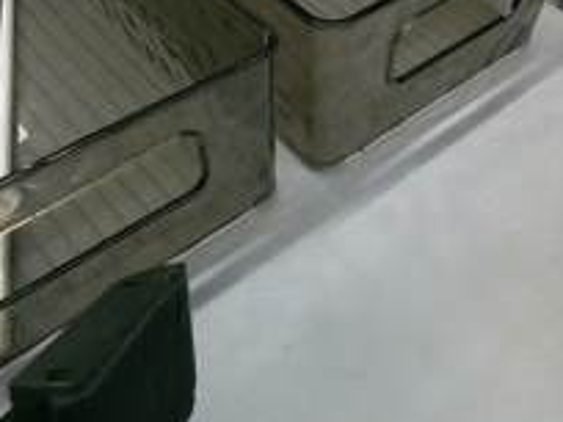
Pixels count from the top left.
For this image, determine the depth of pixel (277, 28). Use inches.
8.6 in
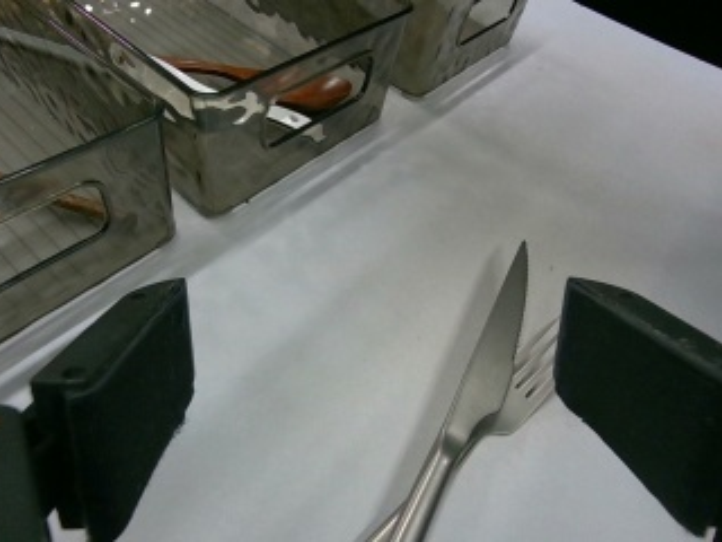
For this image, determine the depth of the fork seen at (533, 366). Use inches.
9.5 in
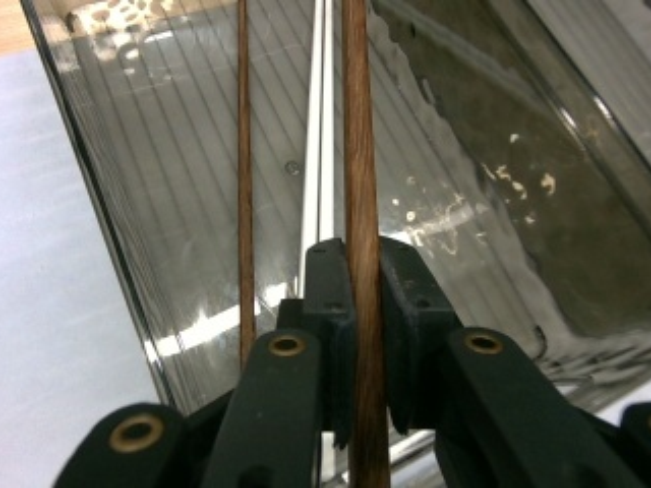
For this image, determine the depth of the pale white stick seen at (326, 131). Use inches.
8.5 in
